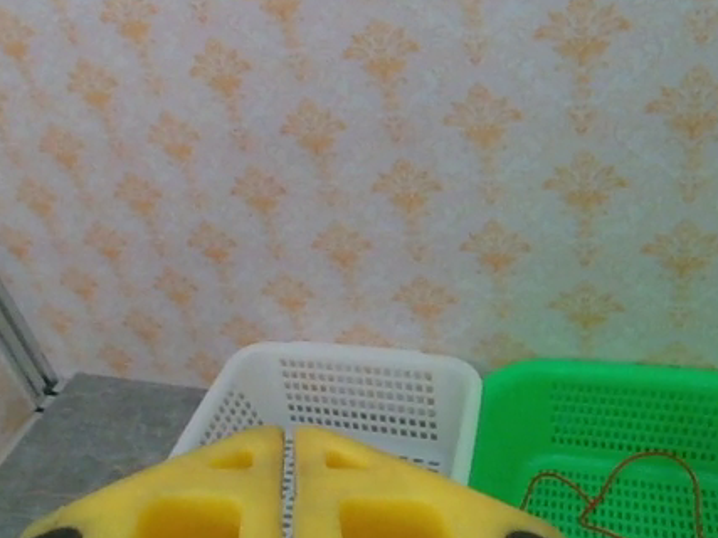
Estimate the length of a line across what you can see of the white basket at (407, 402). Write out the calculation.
Physical span ≈ 26.3 cm
Edge pixels: (208, 395), (475, 420)
Span in the image = √((475 - 208)² + (420 - 395)²) = 268 px
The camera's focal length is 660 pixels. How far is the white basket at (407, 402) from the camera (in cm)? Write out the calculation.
Distance = focal length · physical span / span in the image = 660 · 26.3 / 268 = 64.8 cm
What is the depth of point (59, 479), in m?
0.756
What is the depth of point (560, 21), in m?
0.447
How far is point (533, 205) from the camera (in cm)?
53.2
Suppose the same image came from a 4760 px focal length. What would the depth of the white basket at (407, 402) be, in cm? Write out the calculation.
Distance = focal length · physical span / span in the image = 4760 · 26.3 / 268 = 467.1 cm
